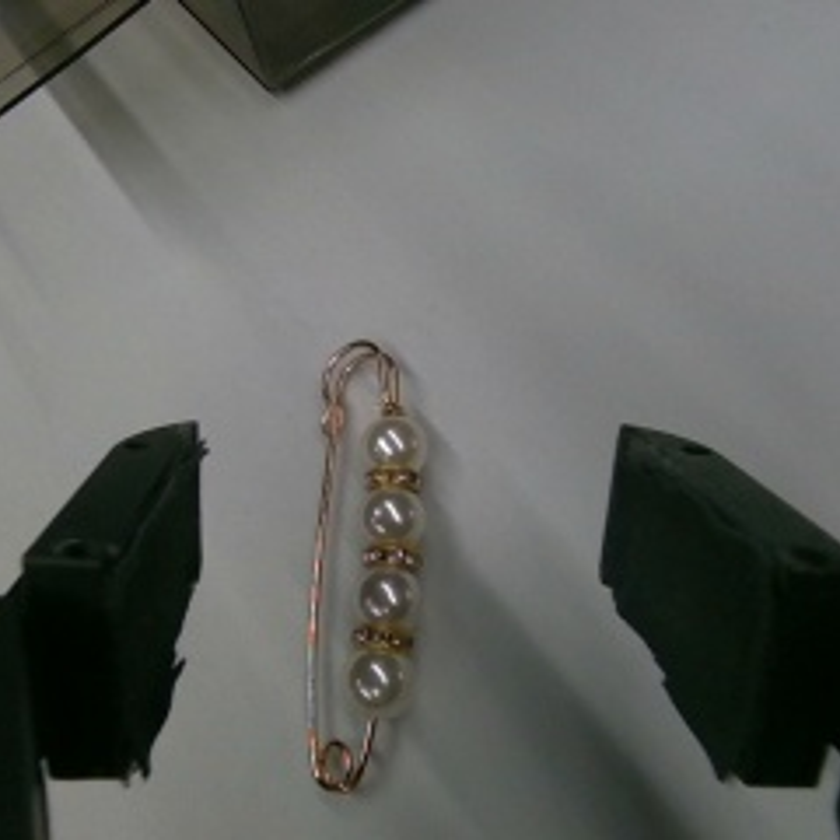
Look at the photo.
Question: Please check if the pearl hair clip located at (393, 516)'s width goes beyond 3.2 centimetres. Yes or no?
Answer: no

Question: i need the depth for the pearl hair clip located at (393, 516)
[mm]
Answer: 129 millimetres

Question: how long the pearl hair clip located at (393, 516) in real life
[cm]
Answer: 7.6 centimetres

